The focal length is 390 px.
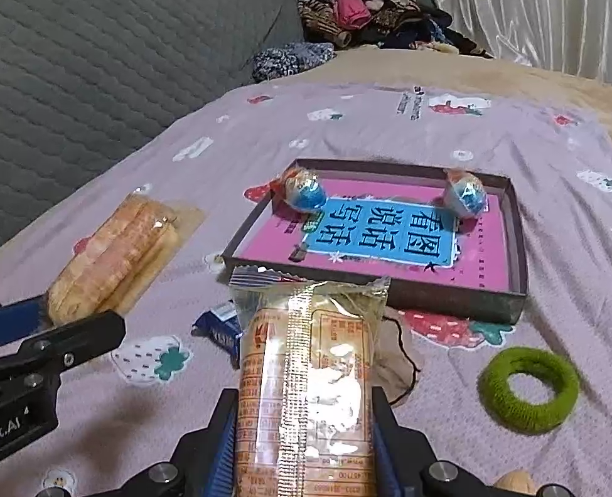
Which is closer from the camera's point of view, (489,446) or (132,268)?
(132,268)

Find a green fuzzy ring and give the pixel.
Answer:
(528, 388)

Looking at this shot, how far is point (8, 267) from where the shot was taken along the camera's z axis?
472mm

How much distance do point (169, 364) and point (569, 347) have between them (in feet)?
1.15

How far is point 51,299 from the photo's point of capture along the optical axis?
16.0 centimetres

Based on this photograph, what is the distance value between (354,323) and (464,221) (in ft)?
1.22

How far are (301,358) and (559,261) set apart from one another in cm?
37.7

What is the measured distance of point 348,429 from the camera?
0.09m

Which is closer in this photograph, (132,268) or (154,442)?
(132,268)

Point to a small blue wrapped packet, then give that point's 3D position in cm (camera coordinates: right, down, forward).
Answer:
(221, 329), at (-7.4, 6.9, 32.3)

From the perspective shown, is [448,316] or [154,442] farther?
[448,316]

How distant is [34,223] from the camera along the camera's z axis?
595mm

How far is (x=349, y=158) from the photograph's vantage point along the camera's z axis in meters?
0.58

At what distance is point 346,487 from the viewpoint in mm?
82

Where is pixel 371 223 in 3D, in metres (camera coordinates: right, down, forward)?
(0.077, -0.030, 0.451)

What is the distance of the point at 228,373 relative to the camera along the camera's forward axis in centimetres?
30.2

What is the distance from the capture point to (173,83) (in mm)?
955

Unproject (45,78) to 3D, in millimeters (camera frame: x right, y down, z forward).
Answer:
(-532, -374, 611)

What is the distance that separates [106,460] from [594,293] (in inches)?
18.59
